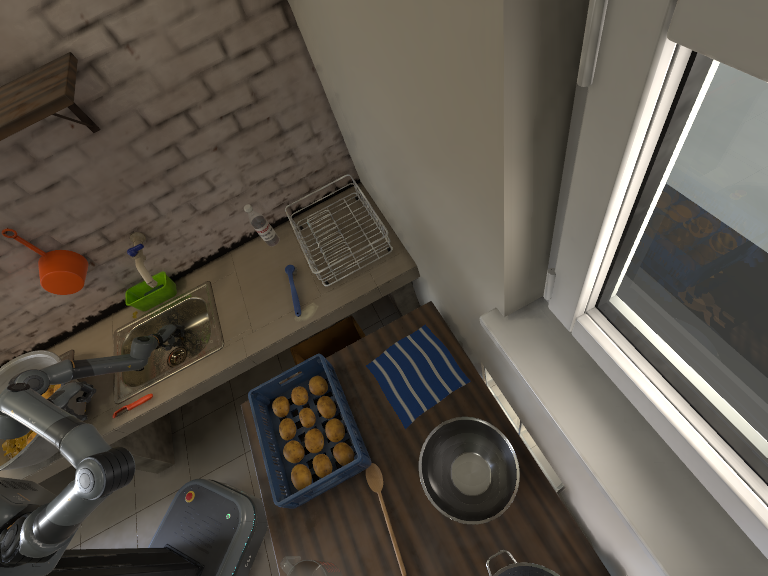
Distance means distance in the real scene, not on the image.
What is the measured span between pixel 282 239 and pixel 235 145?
0.443 meters

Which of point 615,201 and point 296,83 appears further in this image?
point 296,83

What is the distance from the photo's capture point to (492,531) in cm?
106.4

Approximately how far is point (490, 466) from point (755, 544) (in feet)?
2.290

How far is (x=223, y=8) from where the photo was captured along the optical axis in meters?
1.179

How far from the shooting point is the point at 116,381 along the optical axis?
5.206ft

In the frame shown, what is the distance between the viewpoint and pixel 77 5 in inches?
41.37

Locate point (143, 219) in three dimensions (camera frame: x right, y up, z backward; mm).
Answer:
(-938, 267, -1551)

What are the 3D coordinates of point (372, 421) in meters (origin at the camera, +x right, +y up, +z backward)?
(-0.038, -0.436, -1.300)

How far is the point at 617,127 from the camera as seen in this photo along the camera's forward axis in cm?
36.1

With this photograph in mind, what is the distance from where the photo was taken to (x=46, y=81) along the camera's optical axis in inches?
40.37

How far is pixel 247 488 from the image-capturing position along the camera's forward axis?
206.3cm

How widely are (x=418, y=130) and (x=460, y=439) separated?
2.896 feet

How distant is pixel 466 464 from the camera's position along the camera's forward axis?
45.76 inches

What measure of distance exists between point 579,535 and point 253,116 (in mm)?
1643

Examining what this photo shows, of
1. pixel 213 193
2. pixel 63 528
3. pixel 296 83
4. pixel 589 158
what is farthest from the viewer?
pixel 213 193

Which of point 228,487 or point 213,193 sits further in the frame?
point 228,487

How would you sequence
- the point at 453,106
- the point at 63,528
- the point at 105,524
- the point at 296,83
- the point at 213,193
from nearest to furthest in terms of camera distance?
the point at 453,106 < the point at 63,528 < the point at 296,83 < the point at 213,193 < the point at 105,524

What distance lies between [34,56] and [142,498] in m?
2.125

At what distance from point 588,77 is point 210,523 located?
210.9 centimetres

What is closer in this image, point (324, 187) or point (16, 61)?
point (16, 61)

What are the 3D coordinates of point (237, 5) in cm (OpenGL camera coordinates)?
(-43.7, 84.3, -118.8)

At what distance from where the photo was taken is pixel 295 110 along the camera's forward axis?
148.9 centimetres
